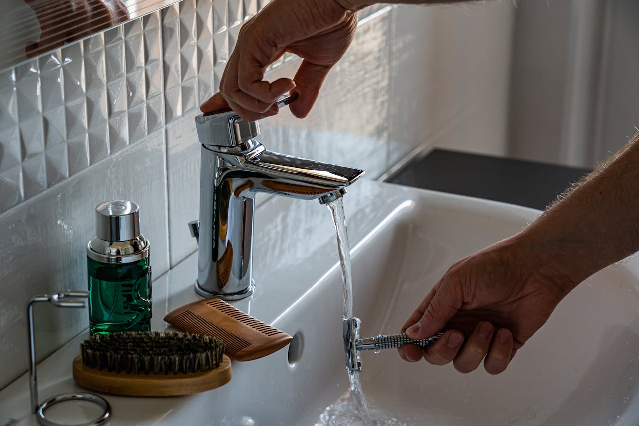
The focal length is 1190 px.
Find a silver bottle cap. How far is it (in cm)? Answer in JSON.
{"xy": [118, 234], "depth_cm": 79.1}
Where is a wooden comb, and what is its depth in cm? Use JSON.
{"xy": [229, 328], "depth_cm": 84.5}
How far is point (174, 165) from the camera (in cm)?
93.4
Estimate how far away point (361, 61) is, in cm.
119.4
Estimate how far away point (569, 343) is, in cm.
98.1
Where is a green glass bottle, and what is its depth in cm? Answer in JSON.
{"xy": [119, 271], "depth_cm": 80.0}
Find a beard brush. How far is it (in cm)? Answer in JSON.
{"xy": [152, 363], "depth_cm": 77.2}
